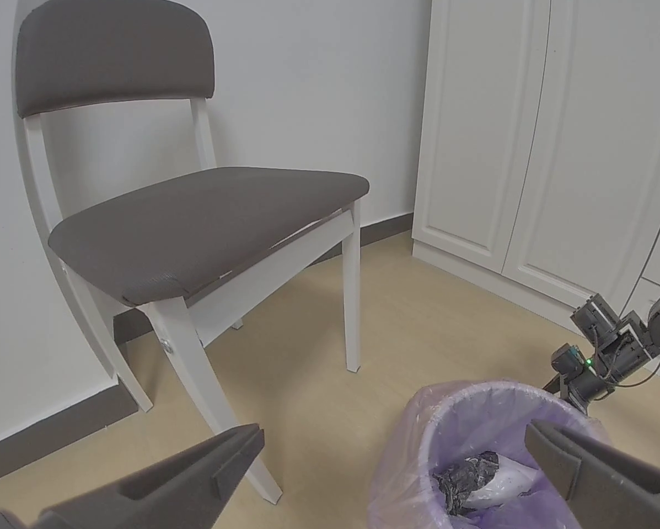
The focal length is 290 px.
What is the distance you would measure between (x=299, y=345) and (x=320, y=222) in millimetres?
437

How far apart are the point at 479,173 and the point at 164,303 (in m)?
0.898

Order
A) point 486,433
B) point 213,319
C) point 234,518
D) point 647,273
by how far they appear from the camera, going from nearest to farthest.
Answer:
1. point 213,319
2. point 486,433
3. point 234,518
4. point 647,273

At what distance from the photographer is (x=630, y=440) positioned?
1.095 feet

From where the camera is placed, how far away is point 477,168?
805 millimetres

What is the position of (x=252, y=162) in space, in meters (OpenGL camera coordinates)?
(-0.239, 0.306, -0.845)

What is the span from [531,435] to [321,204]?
30.6cm

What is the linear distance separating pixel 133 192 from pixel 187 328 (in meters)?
0.345

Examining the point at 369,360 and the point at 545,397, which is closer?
the point at 545,397

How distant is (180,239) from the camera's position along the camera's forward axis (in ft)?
0.780

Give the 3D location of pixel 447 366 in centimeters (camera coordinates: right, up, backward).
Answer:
(28.3, -25.0, -62.9)

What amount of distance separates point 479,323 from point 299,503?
0.670 metres

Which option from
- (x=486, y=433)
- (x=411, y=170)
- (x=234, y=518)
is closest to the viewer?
(x=486, y=433)

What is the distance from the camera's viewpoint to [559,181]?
60.3 centimetres

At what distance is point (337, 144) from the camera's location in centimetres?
99.3

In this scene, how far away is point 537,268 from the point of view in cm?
72.7

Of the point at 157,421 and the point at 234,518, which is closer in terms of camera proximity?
the point at 234,518

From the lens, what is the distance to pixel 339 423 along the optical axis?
52.3 centimetres

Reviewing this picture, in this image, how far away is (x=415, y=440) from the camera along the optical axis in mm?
256

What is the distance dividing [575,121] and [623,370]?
64.2cm

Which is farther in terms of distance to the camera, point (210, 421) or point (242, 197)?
point (242, 197)

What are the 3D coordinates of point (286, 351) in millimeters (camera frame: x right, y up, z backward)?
(-114, -220, -718)

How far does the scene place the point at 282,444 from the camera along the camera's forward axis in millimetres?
489
